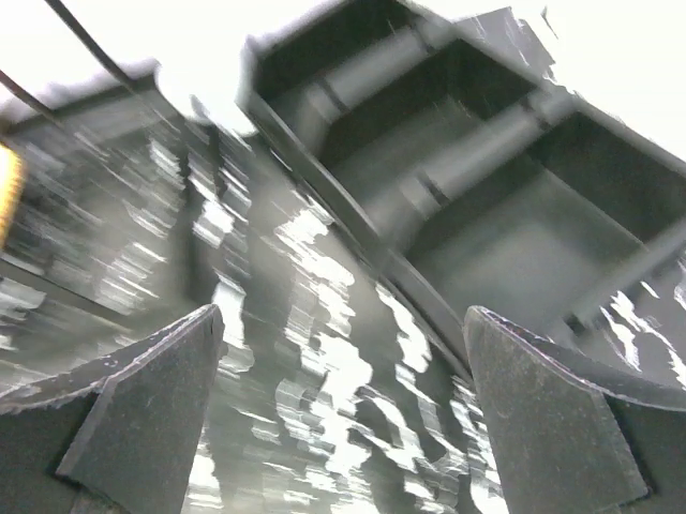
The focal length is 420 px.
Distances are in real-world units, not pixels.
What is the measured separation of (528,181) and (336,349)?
203 mm

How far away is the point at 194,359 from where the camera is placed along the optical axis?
0.121m

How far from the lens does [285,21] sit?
0.438m

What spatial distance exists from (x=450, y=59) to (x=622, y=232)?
0.648ft

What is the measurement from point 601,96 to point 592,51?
0.066 metres

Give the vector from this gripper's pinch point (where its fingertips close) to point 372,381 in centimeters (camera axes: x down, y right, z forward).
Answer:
(7.0, 2.1, 16.3)

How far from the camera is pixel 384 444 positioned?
0.954 ft

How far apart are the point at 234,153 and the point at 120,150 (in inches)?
6.29

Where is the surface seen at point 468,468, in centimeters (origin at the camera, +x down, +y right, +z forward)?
(13.5, 8.0, 27.3)

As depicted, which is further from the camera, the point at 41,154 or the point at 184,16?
the point at 41,154

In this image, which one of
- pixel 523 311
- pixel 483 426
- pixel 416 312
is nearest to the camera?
pixel 483 426

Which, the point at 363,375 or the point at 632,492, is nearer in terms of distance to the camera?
the point at 632,492

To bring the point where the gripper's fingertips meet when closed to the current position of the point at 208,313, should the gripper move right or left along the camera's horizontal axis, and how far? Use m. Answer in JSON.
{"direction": "left", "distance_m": 0.043}

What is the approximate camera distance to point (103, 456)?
0.076m

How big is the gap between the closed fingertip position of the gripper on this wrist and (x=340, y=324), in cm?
19.2

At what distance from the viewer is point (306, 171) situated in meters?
0.373

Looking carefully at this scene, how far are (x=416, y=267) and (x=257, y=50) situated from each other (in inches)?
10.12

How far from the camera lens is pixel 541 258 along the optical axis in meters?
0.322

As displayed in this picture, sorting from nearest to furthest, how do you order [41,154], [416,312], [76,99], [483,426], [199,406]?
1. [199,406]
2. [483,426]
3. [416,312]
4. [76,99]
5. [41,154]

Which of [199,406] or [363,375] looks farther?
[363,375]

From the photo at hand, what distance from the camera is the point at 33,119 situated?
45.8 cm

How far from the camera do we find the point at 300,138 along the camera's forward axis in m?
0.373

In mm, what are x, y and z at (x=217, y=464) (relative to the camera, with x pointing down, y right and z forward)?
(151, -97, 310)

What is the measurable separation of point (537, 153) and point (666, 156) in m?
0.077

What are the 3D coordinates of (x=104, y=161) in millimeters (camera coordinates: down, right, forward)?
(-121, -293, 502)

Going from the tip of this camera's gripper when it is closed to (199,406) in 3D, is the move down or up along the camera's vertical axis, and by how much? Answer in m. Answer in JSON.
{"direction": "down", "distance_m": 0.024}

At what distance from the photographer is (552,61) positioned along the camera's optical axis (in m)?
0.418
